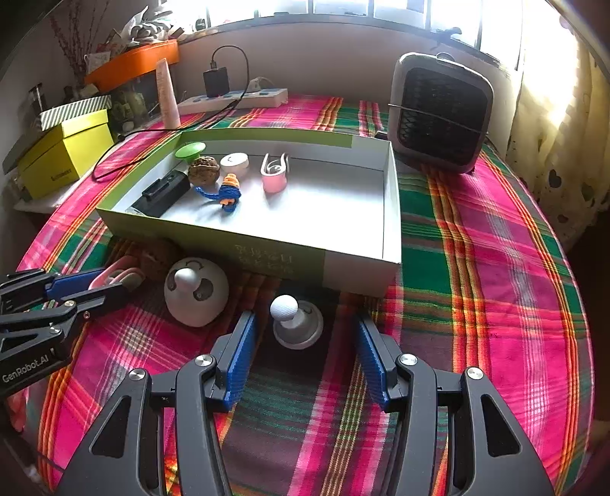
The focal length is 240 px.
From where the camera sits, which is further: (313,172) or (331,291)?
(313,172)

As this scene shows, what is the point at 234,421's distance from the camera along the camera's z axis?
9.1cm

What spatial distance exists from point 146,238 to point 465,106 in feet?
1.052

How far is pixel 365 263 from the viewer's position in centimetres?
11.2

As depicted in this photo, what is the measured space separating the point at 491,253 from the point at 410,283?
95mm

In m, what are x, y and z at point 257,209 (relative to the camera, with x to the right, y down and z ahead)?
(-0.037, -0.036, 0.182)

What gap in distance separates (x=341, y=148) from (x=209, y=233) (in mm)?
154

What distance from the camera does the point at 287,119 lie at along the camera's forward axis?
1.064 feet

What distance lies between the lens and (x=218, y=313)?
0.122m

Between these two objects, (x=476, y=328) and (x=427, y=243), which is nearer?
(x=476, y=328)

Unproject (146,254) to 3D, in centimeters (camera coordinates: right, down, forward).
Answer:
(-10.3, -0.1, 12.9)

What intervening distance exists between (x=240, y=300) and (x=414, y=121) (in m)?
0.243

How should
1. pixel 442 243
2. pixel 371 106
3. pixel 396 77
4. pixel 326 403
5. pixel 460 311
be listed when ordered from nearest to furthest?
pixel 326 403
pixel 460 311
pixel 442 243
pixel 396 77
pixel 371 106

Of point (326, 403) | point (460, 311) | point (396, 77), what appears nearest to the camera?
point (326, 403)

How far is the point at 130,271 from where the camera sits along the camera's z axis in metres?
0.131

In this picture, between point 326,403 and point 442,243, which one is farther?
point 442,243

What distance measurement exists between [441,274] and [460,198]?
0.375ft

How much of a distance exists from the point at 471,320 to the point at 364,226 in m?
0.103

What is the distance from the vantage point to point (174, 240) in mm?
140

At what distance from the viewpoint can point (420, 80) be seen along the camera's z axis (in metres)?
0.168

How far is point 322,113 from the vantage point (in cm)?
34.5

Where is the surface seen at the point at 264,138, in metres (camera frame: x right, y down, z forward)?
(-0.041, -0.122, 0.220)

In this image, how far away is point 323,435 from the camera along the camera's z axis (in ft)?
0.288
